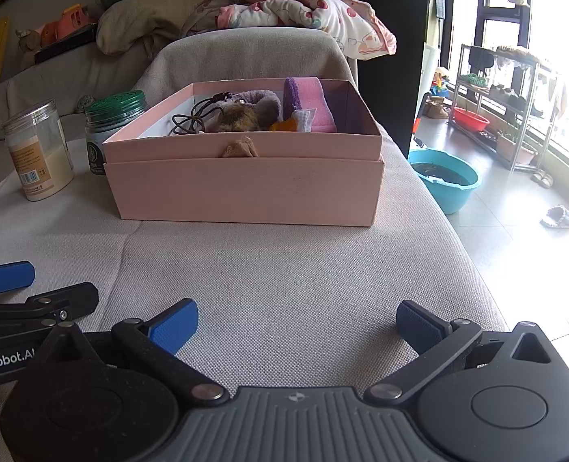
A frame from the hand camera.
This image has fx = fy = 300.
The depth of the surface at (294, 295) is 16.4 cm.
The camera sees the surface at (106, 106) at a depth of 23.4 cm.
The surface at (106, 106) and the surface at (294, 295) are 24.2 cm apart.
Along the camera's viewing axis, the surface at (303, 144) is 17.6 cm out.
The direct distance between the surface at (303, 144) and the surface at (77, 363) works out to 15.9 cm.
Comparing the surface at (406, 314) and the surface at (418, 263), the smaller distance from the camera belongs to the surface at (406, 314).
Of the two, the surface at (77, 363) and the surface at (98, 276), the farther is the surface at (98, 276).
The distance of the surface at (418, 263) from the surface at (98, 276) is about 21.1 cm.
